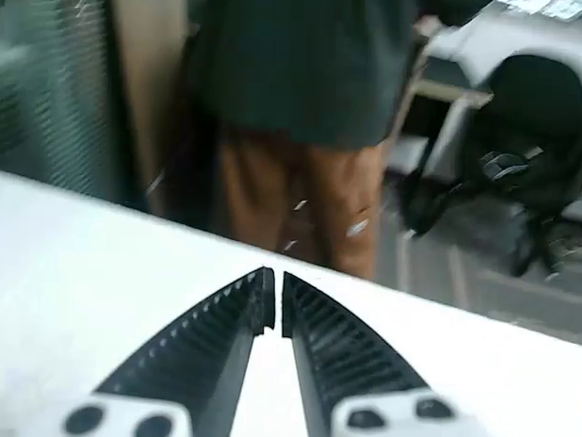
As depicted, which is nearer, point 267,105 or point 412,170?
point 267,105

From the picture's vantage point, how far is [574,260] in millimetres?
1986

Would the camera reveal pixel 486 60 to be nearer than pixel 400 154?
Yes

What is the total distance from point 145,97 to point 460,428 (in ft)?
5.79

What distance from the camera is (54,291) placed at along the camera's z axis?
48.1cm

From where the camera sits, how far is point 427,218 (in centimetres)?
199.6

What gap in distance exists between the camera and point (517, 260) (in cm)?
190.5

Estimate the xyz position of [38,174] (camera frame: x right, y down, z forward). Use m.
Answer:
(-0.733, -0.127, 1.254)

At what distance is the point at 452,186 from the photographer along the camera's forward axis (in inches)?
78.46

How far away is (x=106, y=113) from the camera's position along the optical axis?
146.2 centimetres

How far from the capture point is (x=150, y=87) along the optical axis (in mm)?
1671

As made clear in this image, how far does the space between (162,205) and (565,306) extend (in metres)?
1.75

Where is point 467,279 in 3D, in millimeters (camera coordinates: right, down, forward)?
(749, 258, 1790)

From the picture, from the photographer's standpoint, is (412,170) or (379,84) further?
(412,170)

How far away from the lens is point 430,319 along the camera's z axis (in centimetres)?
53.2

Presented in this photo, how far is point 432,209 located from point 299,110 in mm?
1362

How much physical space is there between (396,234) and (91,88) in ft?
4.44

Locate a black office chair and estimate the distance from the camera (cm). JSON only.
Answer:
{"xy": [545, 114], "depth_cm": 164.5}
